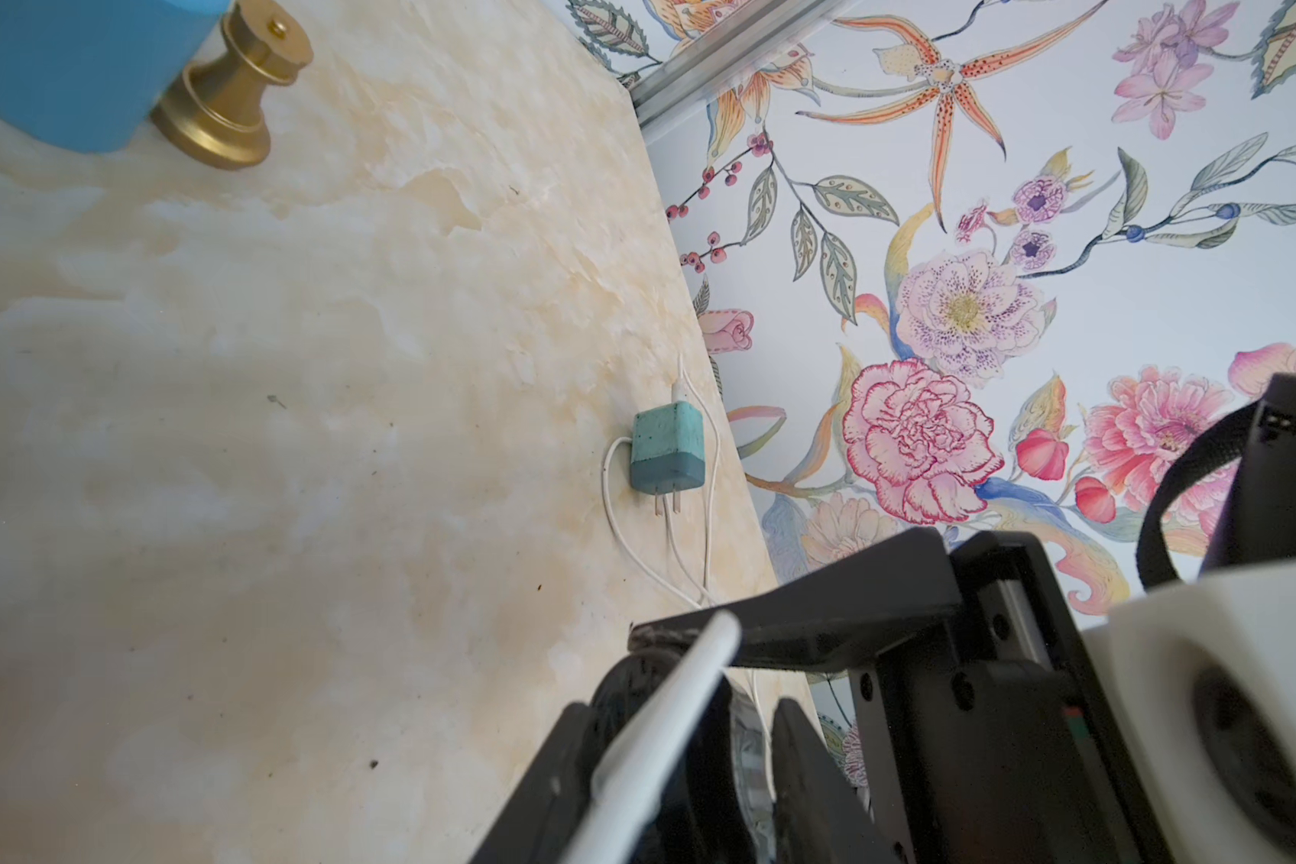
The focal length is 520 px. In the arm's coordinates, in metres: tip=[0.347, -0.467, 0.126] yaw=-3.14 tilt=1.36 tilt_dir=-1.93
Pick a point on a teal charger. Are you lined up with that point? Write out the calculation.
Teal charger: at (669, 457)
Spot straight below the gripper: (326, 780)
Error right in the image ≈ 0.110 m
Error up in the image ≈ 0.161 m
Image right, in the arm's axes = (cos(yaw), sin(yaw)) = (cos(-3.14), sin(-3.14)) = (-1.000, -0.002)
Image up, in the arm's axes = (-sin(yaw), cos(yaw)) = (0.002, -1.000)
Move = error right × image right + error up × image up = 0.110 × (-1.000, -0.002) + 0.161 × (0.002, -1.000) = (-0.110, -0.161) m
Goal = tip + move = (0.347, -0.467) + (-0.110, -0.161) = (0.237, -0.628) m
Distance to move = √((-0.110)² + (-0.161)²) = 0.195 m
Lined up (within 0.02 m)? 0.195 ≥ 0.02, so no
